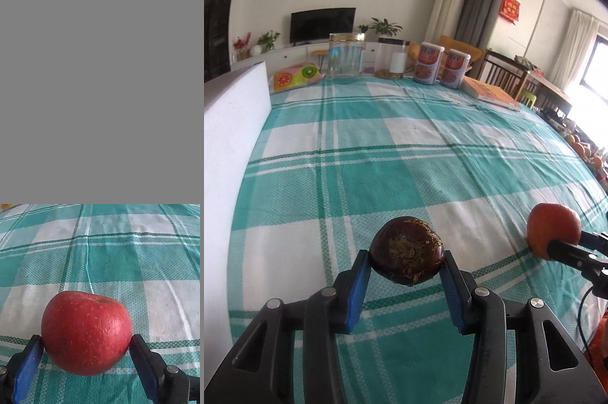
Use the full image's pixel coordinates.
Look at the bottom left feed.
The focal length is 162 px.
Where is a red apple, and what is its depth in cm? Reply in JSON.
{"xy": [86, 333], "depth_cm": 9.1}
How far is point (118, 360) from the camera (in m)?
0.100
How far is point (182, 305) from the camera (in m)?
0.151
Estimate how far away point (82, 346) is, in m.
0.090
